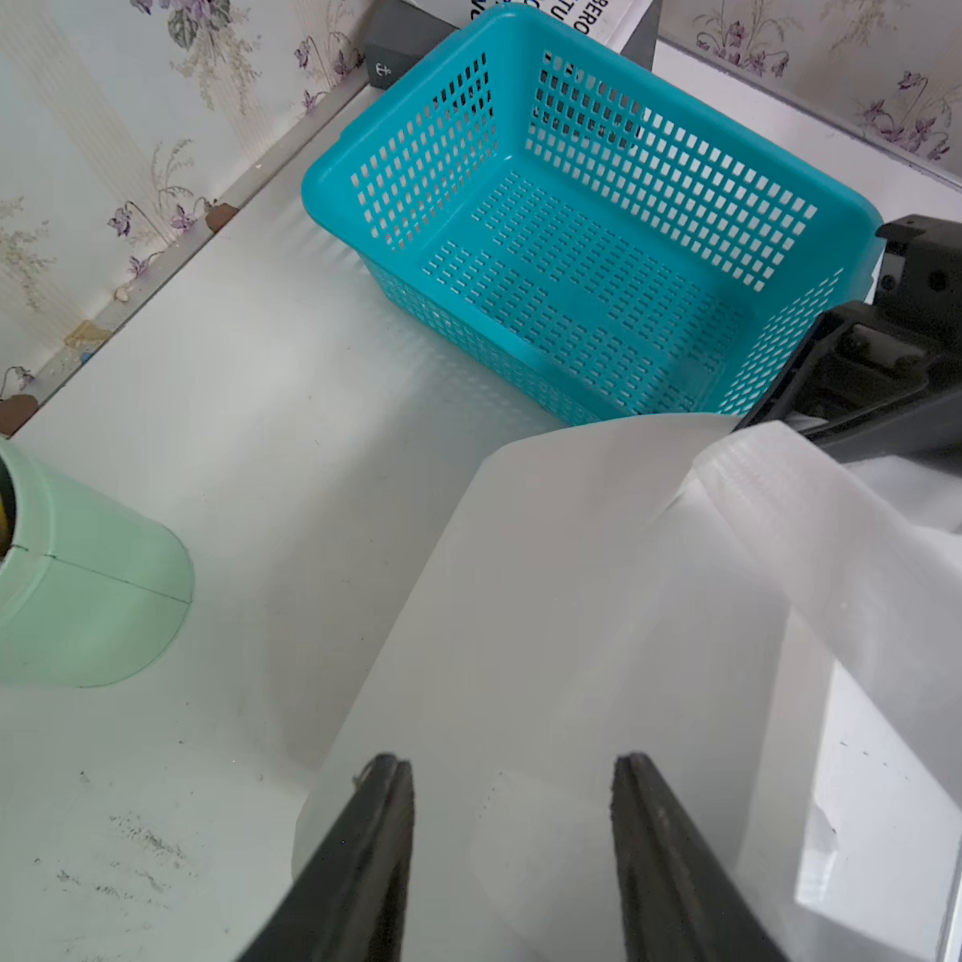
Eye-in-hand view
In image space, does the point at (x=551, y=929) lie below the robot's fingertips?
yes
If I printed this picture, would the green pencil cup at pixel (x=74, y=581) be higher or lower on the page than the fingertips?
higher
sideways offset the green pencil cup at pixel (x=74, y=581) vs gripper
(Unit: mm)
209 mm left
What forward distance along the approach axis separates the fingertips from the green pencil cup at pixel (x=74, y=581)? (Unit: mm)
144 mm
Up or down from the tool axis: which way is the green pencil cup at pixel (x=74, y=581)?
down
